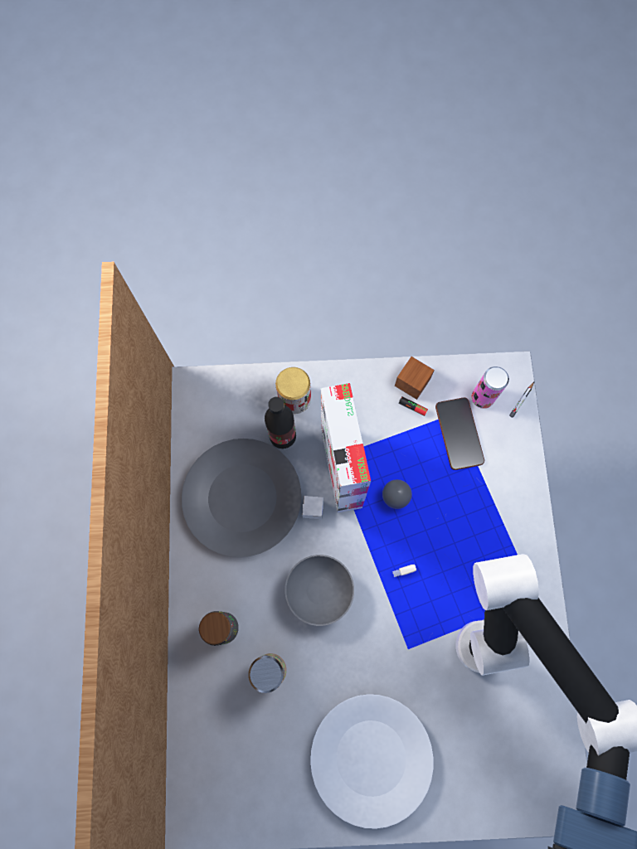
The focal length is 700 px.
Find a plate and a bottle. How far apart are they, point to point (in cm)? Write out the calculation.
Plate: at (241, 497), depth ≈ 151.5 cm
Bottle: at (279, 424), depth ≈ 139.4 cm
Difference in the image plane ≈ 18.3 cm
Depth difference = 151.5 - 139.4 = 12.1 cm
Total distance = √(difference in the image plane² + depth difference²) = √(18.3² + 12.1²) = 21.9 cm
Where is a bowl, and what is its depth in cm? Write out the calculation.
Location: (319, 589)
Edges: (319, 555), (319, 625)
Size in the image = 625 - 555 = 70 px
Real size ≈ 14.0 cm
Depth = focal length · real size / size in the image = 700 · 14.0 / 70 = 140.0 cm
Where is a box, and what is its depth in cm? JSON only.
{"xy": [344, 448], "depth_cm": 124.2}
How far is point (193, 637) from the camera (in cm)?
143.9
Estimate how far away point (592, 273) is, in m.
2.46
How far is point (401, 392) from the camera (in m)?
1.58
